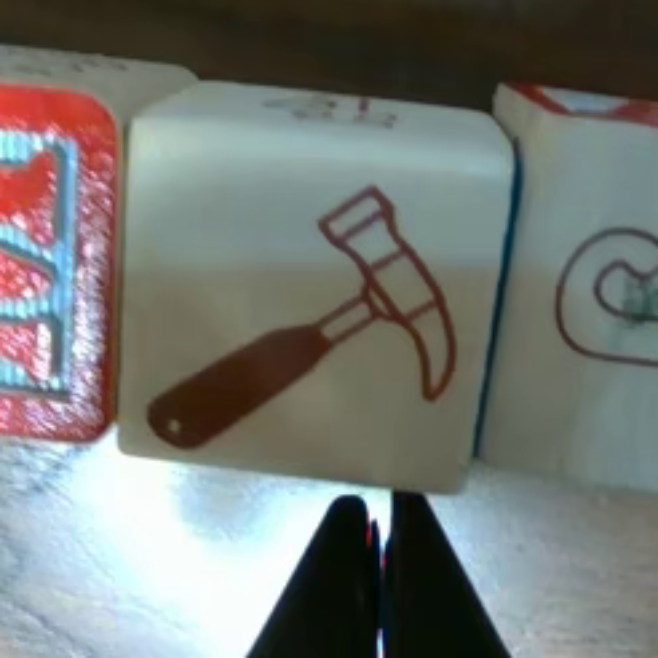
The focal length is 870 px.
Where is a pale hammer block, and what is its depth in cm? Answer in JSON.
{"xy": [316, 282], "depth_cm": 6.9}
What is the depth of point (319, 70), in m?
0.094
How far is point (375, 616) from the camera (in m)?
0.074
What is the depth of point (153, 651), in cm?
11.5
